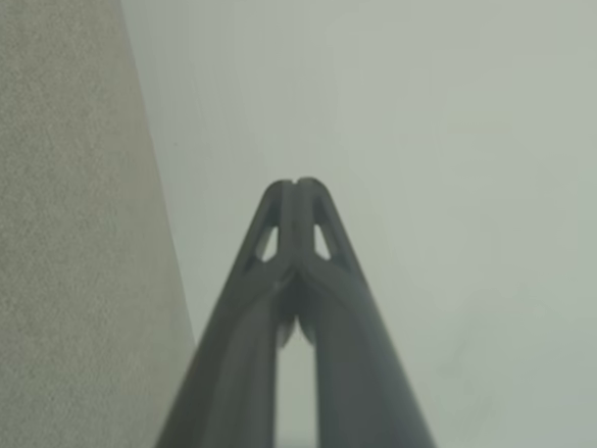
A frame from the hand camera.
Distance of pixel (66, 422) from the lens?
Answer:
28.5 centimetres
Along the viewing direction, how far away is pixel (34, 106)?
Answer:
23.1 centimetres
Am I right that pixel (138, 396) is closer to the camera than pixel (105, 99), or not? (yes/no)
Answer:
No
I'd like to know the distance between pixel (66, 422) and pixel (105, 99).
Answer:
18.5 centimetres
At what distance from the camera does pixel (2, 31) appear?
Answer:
20.4 centimetres
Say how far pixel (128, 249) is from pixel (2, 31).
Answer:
17.9 centimetres
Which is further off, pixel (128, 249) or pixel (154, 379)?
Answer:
Pixel (154, 379)
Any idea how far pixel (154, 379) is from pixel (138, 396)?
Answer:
3.4 centimetres
